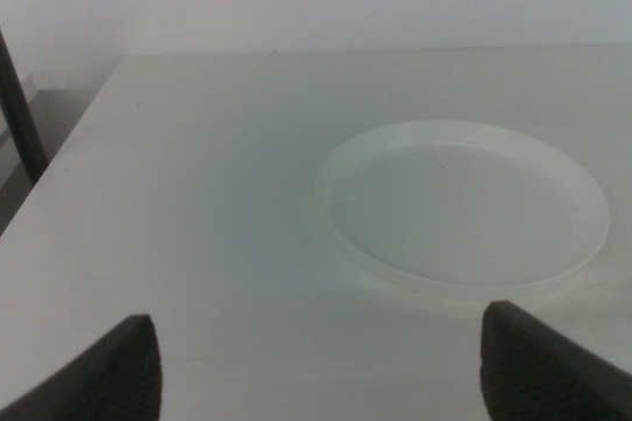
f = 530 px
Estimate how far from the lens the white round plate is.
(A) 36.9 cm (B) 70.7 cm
(A)
